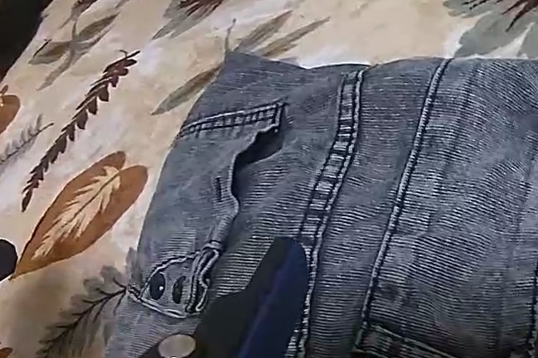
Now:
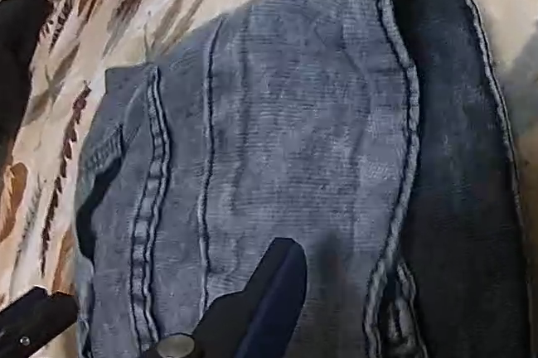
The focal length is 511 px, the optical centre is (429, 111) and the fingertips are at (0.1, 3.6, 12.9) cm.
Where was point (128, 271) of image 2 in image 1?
[300, 217]
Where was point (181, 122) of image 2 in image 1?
[376, 120]
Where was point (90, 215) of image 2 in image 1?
[247, 163]
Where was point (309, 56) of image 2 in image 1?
[506, 111]
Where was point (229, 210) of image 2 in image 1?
[434, 192]
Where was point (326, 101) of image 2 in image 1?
[507, 142]
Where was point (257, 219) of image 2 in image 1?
[458, 202]
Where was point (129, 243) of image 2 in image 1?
[308, 195]
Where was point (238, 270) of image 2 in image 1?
[427, 235]
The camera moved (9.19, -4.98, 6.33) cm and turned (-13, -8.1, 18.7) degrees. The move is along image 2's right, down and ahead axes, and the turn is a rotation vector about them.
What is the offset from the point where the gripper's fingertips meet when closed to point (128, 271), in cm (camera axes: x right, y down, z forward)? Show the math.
Same point in image 1: (300, 217)
Lens distortion: too large to triangulate
Depth by eye ≈ 15.2 cm
Right of the camera ≈ -10.7 cm
Down from the camera ≈ 5.7 cm
From the fingertips = (right, down, depth) − fingertips = (-10.7, 5.7, 15.2) − (0.1, 3.6, 12.9) = (-10.8, 2.1, 2.3) cm
Between the fingers? no
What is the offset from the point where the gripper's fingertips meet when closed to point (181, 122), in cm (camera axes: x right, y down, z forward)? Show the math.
Same point in image 1: (376, 120)
Lens distortion: too large to triangulate
Depth by eye ≈ 16.5 cm
Right of the camera ≈ -8.8 cm
Down from the camera ≈ 0.4 cm
From the fingertips = (right, down, depth) − fingertips = (-8.8, 0.4, 16.5) − (0.1, 3.6, 12.9) = (-8.9, -3.2, 3.6) cm
Between the fingers? no
